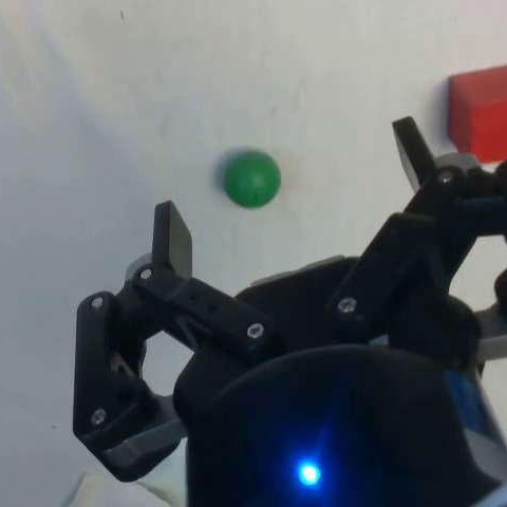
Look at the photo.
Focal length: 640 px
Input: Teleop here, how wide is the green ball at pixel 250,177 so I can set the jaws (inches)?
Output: I'd estimate 1.6 in.
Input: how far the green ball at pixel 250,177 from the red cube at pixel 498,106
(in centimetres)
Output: I'd say 16.9 cm.
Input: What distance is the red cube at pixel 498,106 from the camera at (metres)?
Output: The camera is 0.423 m from the red cube at pixel 498,106.
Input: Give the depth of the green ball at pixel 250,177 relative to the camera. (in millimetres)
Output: About 468 mm.
